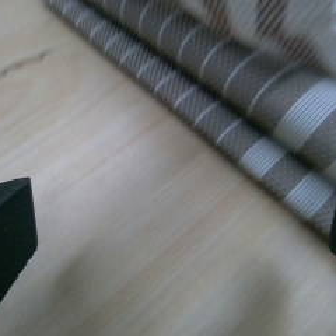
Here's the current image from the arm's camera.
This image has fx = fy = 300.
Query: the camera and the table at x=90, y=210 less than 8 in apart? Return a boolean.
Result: true
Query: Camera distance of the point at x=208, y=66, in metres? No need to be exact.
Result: Around 0.13 m.
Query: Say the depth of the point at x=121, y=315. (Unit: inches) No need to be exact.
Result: 4 in or so.
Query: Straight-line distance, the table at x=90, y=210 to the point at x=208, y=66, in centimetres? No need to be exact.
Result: Best guess: 8 cm.
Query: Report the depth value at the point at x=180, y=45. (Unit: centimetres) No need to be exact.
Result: I'd say 13 cm.
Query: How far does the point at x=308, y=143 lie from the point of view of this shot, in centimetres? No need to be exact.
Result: Close to 11 cm.
